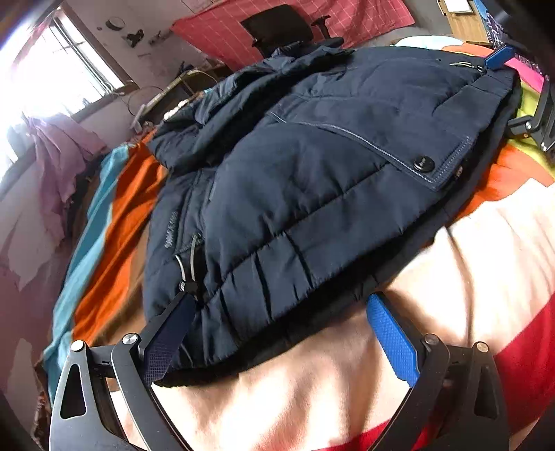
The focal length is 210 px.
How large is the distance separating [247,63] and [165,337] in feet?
6.373

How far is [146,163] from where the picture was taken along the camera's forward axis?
46.7 centimetres

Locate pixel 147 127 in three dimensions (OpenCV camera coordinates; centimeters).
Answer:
(-55.8, -44.8, 69.5)

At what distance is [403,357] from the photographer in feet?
0.189

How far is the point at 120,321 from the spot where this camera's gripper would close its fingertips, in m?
0.209

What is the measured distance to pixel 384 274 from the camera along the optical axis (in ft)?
0.304

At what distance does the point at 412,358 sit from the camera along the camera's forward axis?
5.2cm

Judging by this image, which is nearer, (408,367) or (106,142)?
(408,367)

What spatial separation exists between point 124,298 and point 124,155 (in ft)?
1.476

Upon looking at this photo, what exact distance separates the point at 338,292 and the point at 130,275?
0.328 metres

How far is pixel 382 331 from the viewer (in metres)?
0.077

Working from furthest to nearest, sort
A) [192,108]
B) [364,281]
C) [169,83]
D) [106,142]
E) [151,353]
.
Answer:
1. [169,83]
2. [106,142]
3. [192,108]
4. [364,281]
5. [151,353]

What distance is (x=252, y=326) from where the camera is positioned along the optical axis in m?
0.091

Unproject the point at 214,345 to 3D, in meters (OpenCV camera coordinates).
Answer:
(-0.033, 0.058, 0.094)

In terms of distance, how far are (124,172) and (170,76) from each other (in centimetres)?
134.9

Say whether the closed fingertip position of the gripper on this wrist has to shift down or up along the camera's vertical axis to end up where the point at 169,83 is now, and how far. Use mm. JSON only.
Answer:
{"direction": "up", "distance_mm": 1164}

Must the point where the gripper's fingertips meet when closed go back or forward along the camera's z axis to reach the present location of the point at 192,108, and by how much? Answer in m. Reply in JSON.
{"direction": "forward", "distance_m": 0.258}

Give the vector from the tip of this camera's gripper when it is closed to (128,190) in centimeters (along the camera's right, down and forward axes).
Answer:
(-37.5, -13.8, 29.6)

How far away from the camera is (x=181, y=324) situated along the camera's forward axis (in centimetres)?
8.9

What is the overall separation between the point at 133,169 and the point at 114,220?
0.607 ft

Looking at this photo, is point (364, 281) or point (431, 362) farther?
point (364, 281)

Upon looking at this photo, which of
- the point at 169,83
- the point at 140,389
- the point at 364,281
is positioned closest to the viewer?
the point at 140,389

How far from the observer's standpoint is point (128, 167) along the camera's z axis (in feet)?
1.512

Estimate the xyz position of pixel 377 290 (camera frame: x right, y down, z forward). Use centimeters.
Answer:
(4.8, 2.8, 9.3)

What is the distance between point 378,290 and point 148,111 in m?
1.087

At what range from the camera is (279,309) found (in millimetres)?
87
